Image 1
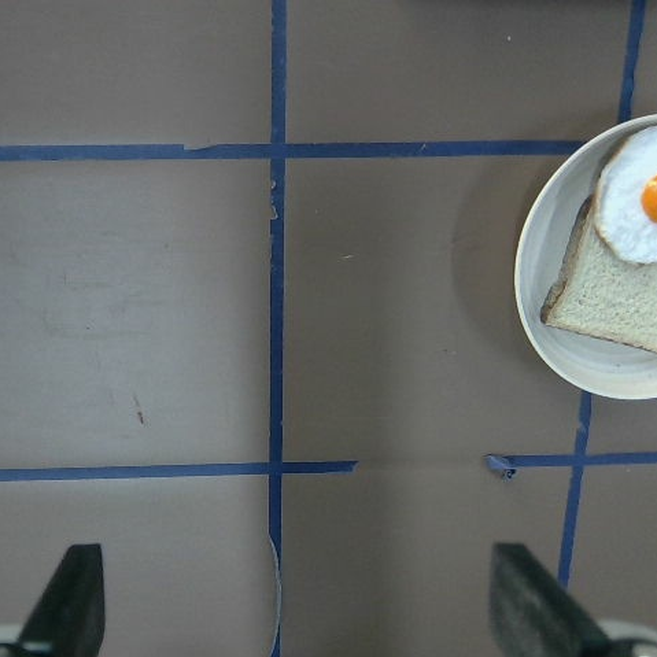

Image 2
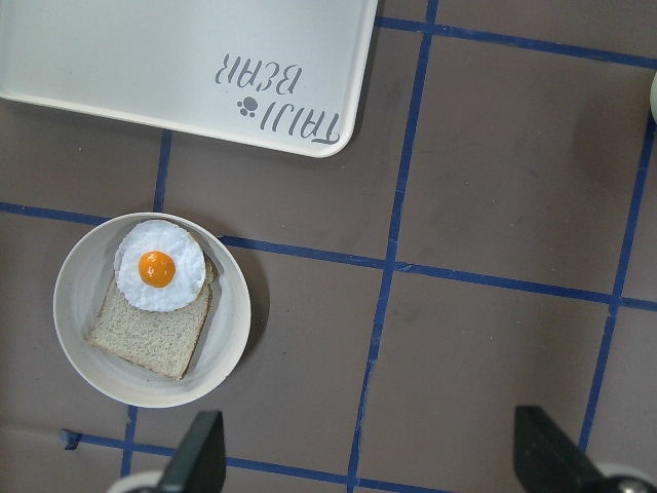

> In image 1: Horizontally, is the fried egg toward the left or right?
Right.
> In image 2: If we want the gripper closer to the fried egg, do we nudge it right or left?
Left.
